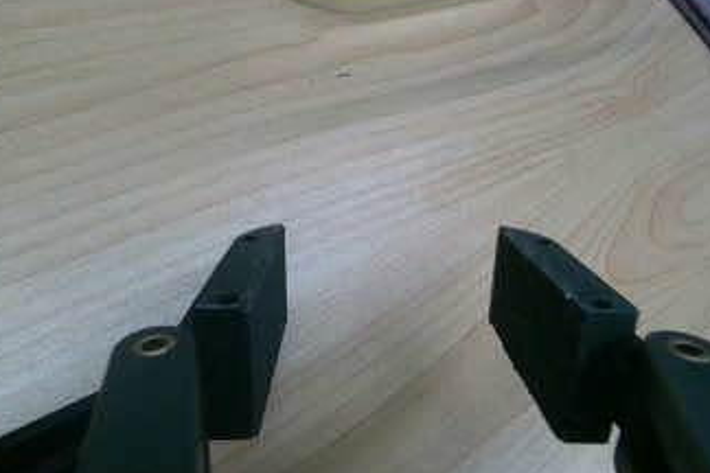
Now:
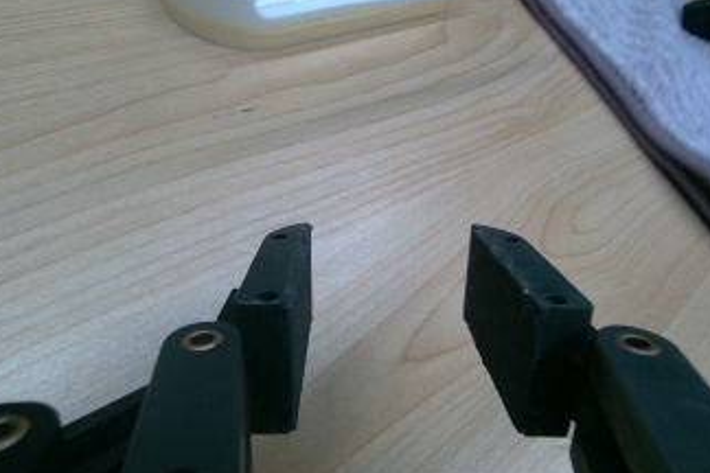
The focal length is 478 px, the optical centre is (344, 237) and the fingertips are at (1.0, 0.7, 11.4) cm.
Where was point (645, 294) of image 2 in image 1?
out of view
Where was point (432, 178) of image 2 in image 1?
[534, 157]
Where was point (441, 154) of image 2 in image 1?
[540, 133]
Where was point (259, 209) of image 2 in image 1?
[364, 180]
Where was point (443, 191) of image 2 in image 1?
[546, 172]
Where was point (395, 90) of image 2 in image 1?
[490, 62]
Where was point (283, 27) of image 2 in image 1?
out of view
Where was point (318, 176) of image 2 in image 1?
[420, 148]
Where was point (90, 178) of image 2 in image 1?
[191, 138]
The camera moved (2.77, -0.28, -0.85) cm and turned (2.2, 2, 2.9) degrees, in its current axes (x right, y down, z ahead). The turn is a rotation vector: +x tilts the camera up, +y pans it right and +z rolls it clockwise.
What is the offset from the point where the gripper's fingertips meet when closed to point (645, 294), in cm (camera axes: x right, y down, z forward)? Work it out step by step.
Match in image 1: out of view, so can't triangulate
Depth by eye: about 17.8 cm
Right of the camera = (x - centre x) * depth / focal length = (645 - 344) * 17.8 / 478 = 11.2 cm
Down from the camera = (y - centre y) * depth / focal length = (294 - 237) * 17.8 / 478 = 2.1 cm
Offset = (right, down, depth) - fingertips = (11.2, 2.1, 17.8) - (1.0, 0.7, 11.4) = (10.2, 1.4, 6.4) cm
Would closing now pinch that exact spot? no
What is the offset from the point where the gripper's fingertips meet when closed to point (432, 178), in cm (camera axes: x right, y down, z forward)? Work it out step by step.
Match in image 1: (534, 157)
Lens distortion: small
Without the rotation = (534, 157) rotated by (-2.2, -2, -2.9) degrees = (510, 168)
Disparity in x = 510 - 432 = 78 px
Pixels from centre = 510 - 344 = 166 px
Depth = (focal length * move right - pixels from centre * move ahead) / disparity = (478 * 2.77 - 166 * (-0.85)) / 78 = (1324.06 - (-141.1)) / 78 = 1465.16 / 78 = 18.8 cm
Right of the camera = (x - centre x) * depth / focal length = (432 - 344) * 18.8 / 478 = 3.5 cm
Down from the camera = (y - centre y) * depth / focal length = (178 - 237) * 18.8 / 478 = -2.3 cm
Offset = (right, down, depth) - fingertips = (3.5, -2.3, 18.8) - (1.0, 0.7, 11.4) = (2.5, -3.0, 7.4) cm
Would closing now pinch that exact spot? no
